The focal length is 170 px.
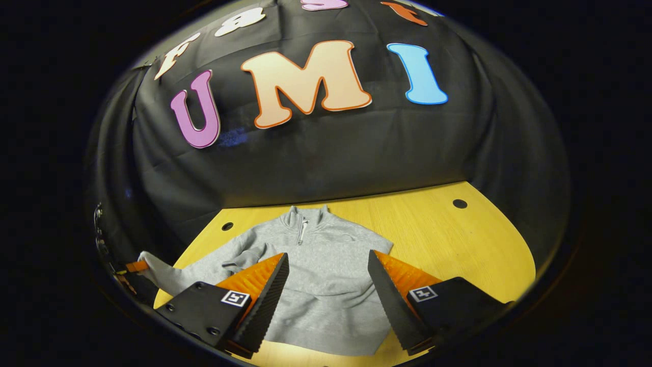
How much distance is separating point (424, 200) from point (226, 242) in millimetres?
713

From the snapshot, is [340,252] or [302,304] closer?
[302,304]

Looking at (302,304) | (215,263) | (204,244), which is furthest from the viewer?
(204,244)

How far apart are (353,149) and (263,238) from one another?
1.392 feet

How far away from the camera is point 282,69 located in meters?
0.363

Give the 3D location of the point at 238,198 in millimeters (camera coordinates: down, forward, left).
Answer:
(50, 616, 372)

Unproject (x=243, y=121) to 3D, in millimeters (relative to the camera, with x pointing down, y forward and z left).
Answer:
(-245, 444, 272)

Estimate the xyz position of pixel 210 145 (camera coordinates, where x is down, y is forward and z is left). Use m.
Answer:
(-0.172, 0.460, 0.418)

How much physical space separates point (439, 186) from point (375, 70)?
1.788 ft

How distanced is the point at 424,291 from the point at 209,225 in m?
0.781

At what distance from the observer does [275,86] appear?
15.42 inches

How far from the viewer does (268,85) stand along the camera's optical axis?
38.7 centimetres

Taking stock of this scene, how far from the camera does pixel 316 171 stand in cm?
54.7

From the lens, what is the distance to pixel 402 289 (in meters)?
0.076

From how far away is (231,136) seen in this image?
46.6 cm

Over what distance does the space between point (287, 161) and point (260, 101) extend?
24.8 centimetres

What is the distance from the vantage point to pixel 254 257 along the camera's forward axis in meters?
0.368

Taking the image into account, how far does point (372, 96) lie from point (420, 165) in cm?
31.6

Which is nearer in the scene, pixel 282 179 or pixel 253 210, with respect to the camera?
pixel 282 179

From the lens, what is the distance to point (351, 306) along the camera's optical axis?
216 mm

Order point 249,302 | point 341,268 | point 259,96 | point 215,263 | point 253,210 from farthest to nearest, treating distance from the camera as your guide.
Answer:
point 253,210 → point 259,96 → point 215,263 → point 341,268 → point 249,302

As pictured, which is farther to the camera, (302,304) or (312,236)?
(312,236)

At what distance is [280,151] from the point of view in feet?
1.678
